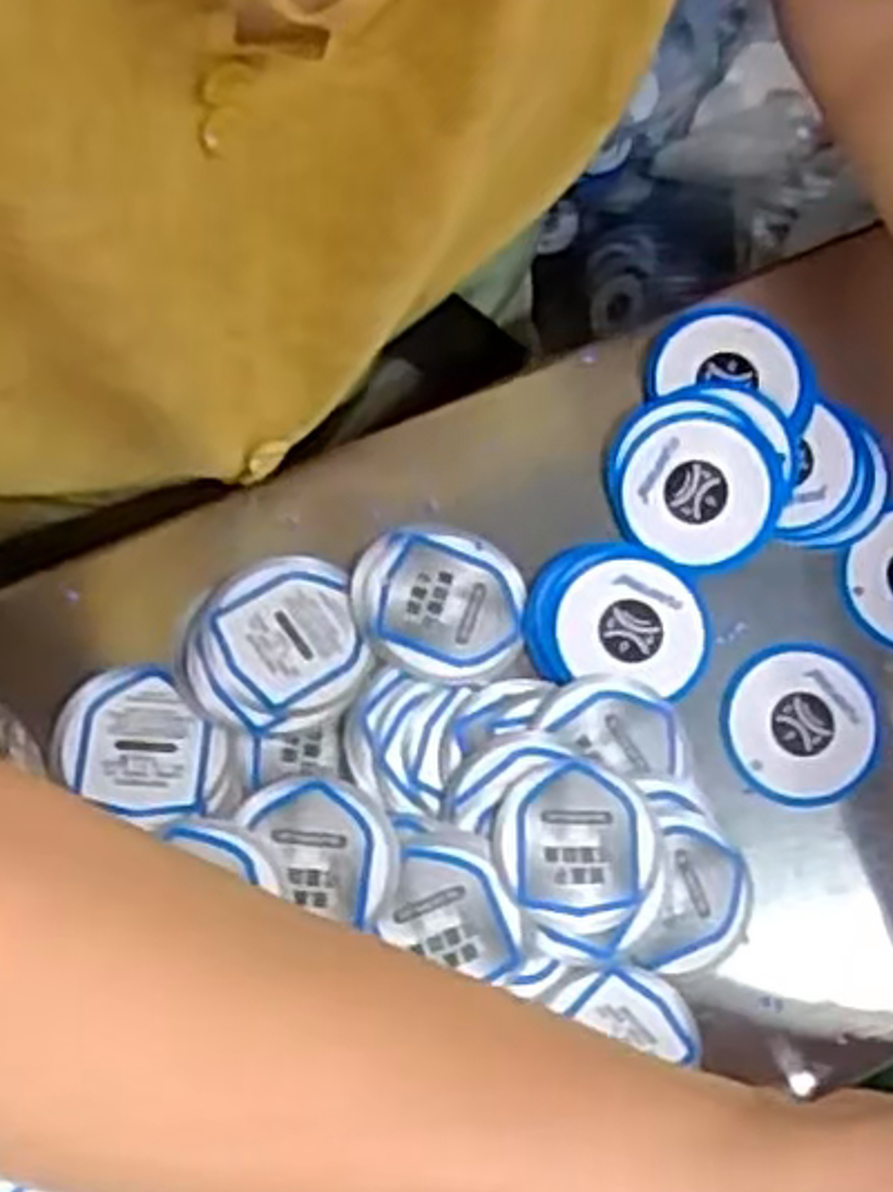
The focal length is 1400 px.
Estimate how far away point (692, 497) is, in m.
0.430
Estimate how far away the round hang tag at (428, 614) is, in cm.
41.9
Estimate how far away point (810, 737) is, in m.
0.426
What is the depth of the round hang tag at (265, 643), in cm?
40.8
